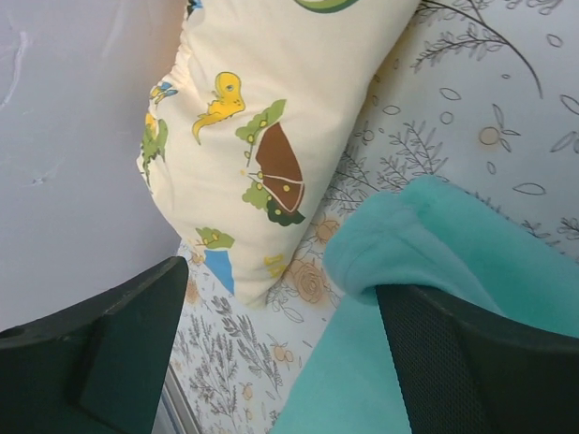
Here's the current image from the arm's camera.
> From this vantage point, how far off is the spot at <67, 247>? Answer in cm. Round it.
About 36 centimeters from the camera.
> Compute the depth of the spot at <44, 50> in camera coordinates. Answer in cm. Round it.
Somewhere near 25 centimeters.
> Depth-wise, which is further back, the spot at <90, 179> or the spot at <170, 245>?
That would be the spot at <170, 245>.
> what depth is the spot at <341, 182> at
Answer in cm. Round it.
It's 23 centimeters away.
> distance camera the spot at <477, 240>
Answer in cm. Round it.
The camera is 17 centimeters from the spot at <477, 240>.
> What depth does the camera see the spot at <104, 175> at? Answer in cm. Round it.
Maybe 34 centimeters.
> distance from the spot at <477, 240> to the spot at <104, 175>? Answer in cm. Round it.
About 31 centimeters, straight-line.
